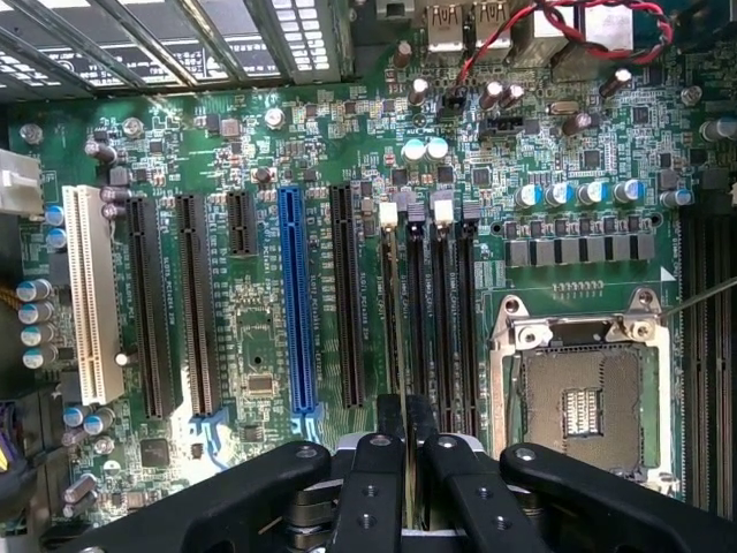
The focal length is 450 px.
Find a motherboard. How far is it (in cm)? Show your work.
Location: (267, 259)
Endpoints: (52, 286), (681, 257)
Size in the image = sqrt((681 - 52)**2 + (286 - 257)**2) = 630 px
Real size ~ 26.5 cm
Depth = focal length * real size / size in the image = 450 * 26.5 / 630 = 18.9 cm
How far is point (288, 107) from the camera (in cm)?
18.7
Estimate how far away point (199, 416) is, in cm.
18.5
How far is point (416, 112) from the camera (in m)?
0.19
